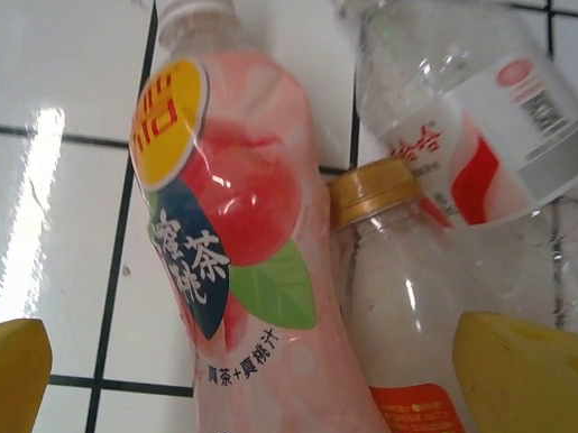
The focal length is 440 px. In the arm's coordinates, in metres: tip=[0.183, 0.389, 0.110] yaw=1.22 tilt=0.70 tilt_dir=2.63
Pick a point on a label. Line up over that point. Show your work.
Label: pixel (503, 143)
Where the gripper would land: (232, 321)
Gap right in the image ≈ 0.090 m
Gap up in the image ≈ 0.054 m
Image right, in the arm's axes = (cos(yaw), sin(yaw)) = (cos(1.22), sin(1.22)) = (0.344, 0.939)
Image up, in the arm's axes = (-sin(yaw), cos(yaw)) = (-0.939, 0.344)
Move = gap right · image right + gap up · image up = 0.090 · (0.344, 0.939) + 0.054 · (-0.939, 0.344) = (-0.020, 0.103) m
Goal = tip + move = (0.183, 0.389) + (-0.020, 0.103) = (0.163, 0.492) m
Distance to move = √((-0.020)² + 0.103²) = 0.105 m
Lined up before the move (within 0.02 m)? 0.105 ≥ 0.02, so no
